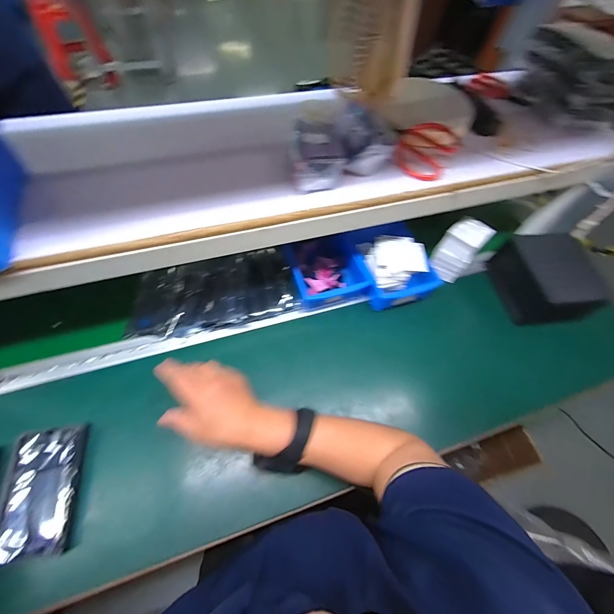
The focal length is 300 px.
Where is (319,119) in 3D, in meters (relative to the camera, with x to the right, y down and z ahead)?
(0.023, -0.344, 0.546)

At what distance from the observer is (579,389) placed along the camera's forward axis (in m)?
0.525

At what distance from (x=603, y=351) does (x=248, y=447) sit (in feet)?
2.020

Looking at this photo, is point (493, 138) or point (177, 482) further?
point (493, 138)

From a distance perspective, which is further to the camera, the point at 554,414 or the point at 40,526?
the point at 554,414

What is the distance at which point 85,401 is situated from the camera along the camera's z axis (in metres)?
0.488

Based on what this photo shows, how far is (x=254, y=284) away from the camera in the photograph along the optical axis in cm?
57.0

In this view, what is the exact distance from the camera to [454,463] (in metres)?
1.090

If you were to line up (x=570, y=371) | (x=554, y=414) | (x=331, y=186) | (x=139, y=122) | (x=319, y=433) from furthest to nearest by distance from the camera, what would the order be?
(x=554, y=414) → (x=570, y=371) → (x=139, y=122) → (x=331, y=186) → (x=319, y=433)

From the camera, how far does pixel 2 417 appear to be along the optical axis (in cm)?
47.1

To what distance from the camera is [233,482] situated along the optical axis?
433 mm

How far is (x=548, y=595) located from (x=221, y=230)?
0.418m

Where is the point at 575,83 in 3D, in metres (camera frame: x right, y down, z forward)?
(0.465, -0.387, 0.516)

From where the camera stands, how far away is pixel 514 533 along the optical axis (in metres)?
0.214

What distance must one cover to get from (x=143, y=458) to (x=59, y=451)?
11.4 centimetres

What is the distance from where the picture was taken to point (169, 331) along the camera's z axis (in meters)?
0.538

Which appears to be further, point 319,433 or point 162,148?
point 162,148

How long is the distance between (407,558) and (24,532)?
0.489m

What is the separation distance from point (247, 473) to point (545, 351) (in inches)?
22.72

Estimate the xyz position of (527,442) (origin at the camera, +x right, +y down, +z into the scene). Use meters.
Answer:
(0.648, 0.399, 0.876)

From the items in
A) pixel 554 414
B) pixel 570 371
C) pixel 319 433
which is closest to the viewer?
pixel 319 433

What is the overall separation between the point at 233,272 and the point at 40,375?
36.0cm

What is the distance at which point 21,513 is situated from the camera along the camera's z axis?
398mm
